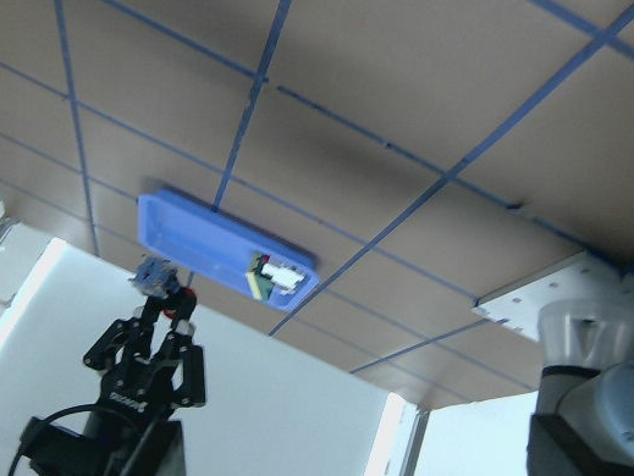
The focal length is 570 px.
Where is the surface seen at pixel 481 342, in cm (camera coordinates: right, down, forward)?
(29.5, 18.7, 102.5)

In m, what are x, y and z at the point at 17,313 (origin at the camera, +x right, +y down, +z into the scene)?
(-1.245, 0.313, 2.357)

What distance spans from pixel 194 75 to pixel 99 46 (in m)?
0.126

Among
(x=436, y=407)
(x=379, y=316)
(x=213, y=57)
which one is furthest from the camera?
(x=436, y=407)

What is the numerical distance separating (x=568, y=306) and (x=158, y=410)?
0.539 meters

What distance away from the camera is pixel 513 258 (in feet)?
2.460

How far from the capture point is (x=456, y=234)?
75.2cm

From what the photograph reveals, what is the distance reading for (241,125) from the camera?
2.324 feet

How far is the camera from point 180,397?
616 millimetres

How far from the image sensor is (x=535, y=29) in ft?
1.479

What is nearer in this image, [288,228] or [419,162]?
[419,162]

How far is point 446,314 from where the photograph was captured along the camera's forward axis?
976mm

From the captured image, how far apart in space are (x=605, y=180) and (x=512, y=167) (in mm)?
89

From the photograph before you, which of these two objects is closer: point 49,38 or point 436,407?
point 49,38

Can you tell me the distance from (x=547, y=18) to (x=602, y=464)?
40.5 cm

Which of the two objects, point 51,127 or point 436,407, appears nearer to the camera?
point 51,127

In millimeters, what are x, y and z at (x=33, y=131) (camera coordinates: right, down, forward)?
(-470, -177, 934)

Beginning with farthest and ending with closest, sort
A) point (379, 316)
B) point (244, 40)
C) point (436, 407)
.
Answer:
point (436, 407) > point (379, 316) > point (244, 40)

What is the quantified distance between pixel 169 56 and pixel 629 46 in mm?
461

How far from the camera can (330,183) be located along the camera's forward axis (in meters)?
0.754

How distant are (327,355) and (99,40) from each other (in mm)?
990

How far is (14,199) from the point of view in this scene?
1.278 meters

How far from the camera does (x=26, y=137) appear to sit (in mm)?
968
